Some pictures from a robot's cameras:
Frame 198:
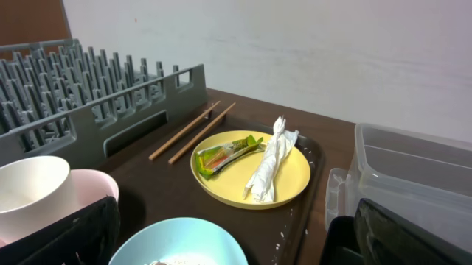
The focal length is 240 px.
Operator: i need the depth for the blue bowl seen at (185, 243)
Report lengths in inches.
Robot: Its depth is about 9.4 in.
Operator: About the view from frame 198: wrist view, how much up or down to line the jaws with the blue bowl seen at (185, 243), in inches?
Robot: Go 5.1 in down.
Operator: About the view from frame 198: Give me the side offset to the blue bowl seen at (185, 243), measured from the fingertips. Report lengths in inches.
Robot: Maybe 1.9 in left.
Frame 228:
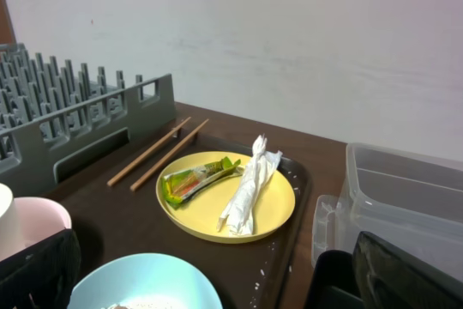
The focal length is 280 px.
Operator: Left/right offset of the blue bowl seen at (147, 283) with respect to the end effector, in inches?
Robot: About 2.2 in left, I think.
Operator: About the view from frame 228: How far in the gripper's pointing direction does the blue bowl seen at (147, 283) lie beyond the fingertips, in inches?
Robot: 3.9 in more.
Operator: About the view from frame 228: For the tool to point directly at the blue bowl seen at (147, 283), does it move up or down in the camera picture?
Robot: It has to go down to point at the blue bowl seen at (147, 283).
